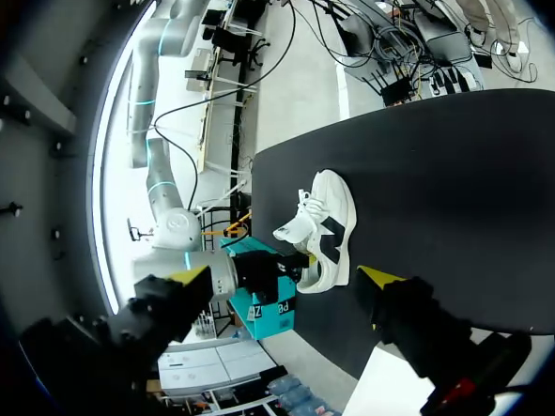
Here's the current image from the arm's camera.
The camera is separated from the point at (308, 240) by 1.4 ft.
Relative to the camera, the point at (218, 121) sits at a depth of 10.7 ft.
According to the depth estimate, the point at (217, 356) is 8.3 ft from the camera.
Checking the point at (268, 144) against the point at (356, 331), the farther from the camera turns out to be the point at (268, 144).
